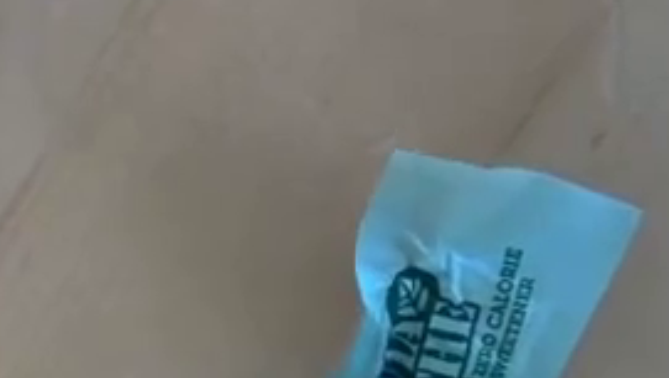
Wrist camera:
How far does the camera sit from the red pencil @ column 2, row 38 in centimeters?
Not found
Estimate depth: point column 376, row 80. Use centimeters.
9.1 centimetres
